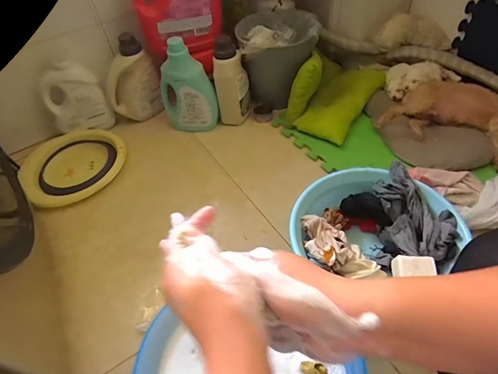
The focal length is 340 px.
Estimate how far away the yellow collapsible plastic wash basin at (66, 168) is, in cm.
103.4
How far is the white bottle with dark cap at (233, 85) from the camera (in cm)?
106.1
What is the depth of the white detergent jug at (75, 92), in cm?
107.6
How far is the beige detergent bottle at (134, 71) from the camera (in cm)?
110.5
